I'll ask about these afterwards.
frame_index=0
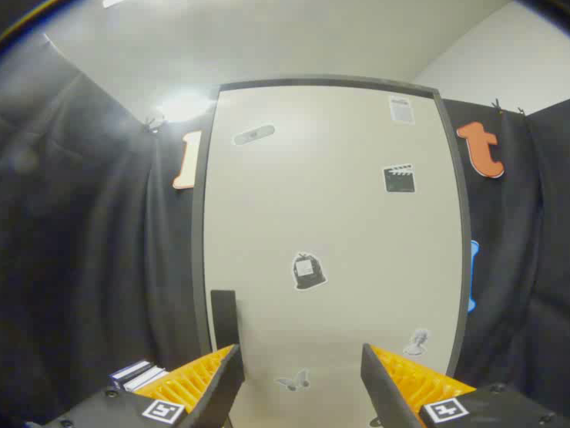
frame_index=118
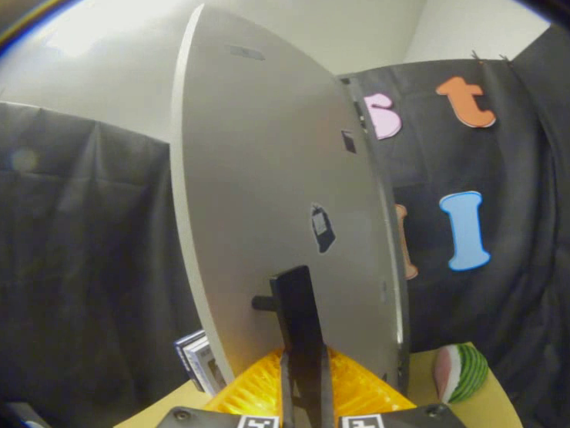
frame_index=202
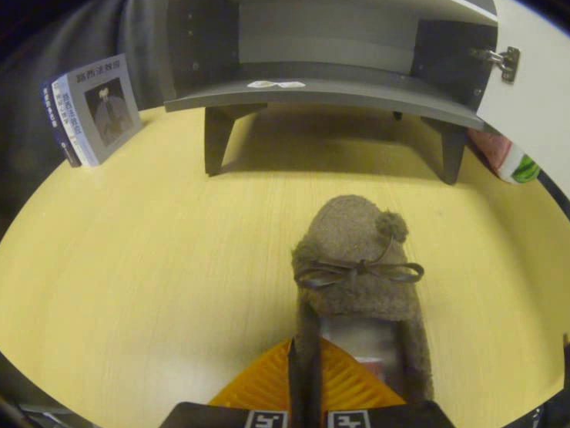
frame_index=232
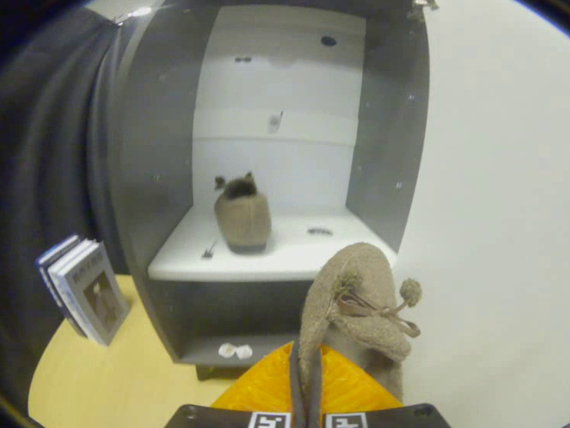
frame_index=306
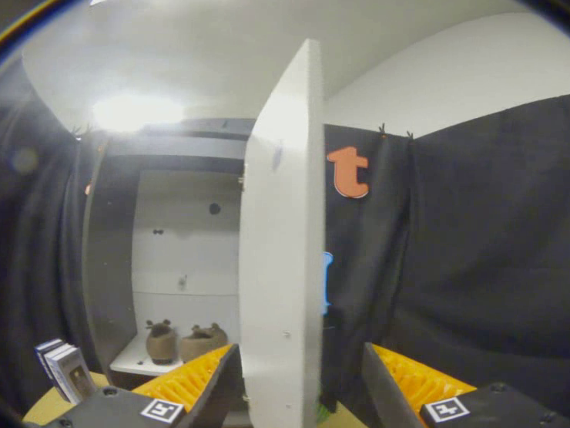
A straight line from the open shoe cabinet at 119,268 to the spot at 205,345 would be 33.1 cm long.
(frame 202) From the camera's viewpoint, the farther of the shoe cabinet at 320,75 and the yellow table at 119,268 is the shoe cabinet.
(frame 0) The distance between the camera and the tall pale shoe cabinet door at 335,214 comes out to 29.9 cm.
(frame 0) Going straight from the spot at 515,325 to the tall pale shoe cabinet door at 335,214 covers 88.7 cm.
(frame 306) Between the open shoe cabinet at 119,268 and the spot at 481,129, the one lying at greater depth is the spot at 481,129.
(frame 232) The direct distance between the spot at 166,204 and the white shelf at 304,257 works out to 22.2 cm.
